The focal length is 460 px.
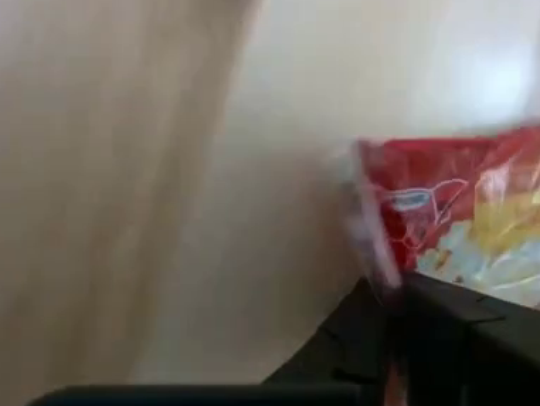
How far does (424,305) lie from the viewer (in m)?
0.08

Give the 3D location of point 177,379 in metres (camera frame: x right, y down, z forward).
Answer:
(-0.018, 0.036, 0.095)

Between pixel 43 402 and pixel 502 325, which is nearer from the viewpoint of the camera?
pixel 43 402

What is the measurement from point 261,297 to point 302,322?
0.043 ft

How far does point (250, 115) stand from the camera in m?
0.10

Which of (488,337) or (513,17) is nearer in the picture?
(488,337)

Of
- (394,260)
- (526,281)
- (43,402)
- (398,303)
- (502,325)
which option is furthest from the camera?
(526,281)

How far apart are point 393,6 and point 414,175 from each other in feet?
0.14

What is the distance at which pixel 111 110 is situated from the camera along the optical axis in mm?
82

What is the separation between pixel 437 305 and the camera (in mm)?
75

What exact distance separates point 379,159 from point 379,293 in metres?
0.03

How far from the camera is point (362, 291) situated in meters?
0.09

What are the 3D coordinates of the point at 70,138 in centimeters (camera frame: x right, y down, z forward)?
(-3.1, -1.0, 7.9)

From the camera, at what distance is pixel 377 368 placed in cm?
6.2

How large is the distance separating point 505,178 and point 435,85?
0.04 metres

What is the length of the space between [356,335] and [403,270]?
0.04 m

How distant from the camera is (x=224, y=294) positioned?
0.10 m

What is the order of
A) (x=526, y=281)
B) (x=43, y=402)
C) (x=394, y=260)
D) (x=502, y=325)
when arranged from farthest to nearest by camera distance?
1. (x=526, y=281)
2. (x=394, y=260)
3. (x=502, y=325)
4. (x=43, y=402)

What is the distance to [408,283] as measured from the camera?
0.298 ft

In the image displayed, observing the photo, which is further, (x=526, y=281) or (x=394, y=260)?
(x=526, y=281)

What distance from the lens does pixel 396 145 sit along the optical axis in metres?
0.11

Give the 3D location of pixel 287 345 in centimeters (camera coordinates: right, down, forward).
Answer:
(0.4, 3.3, 10.6)

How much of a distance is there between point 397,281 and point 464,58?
6.9 cm
